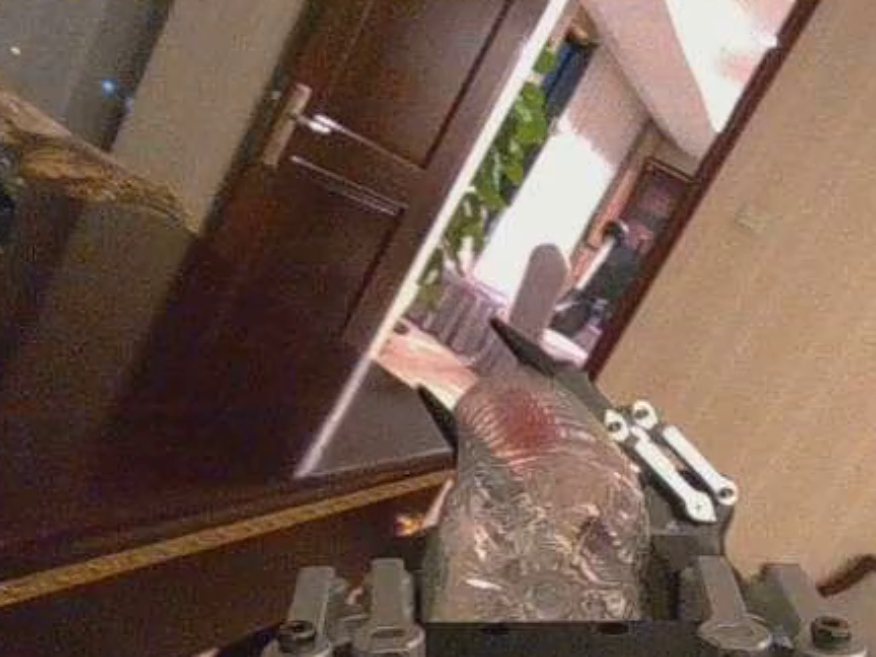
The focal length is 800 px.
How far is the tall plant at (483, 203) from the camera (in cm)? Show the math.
Physical size ≈ 110.9 cm
Endpoints: (428, 306), (544, 94)
Size in pixels = √((544 - 428)² + (306 - 94)²) = 242 px
Distance = focal length · physical size / size in pixels = 800 · 110.9 / 242 = 366.6 cm
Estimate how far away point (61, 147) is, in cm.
136.3
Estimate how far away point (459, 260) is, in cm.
394.1
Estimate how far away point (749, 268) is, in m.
2.493
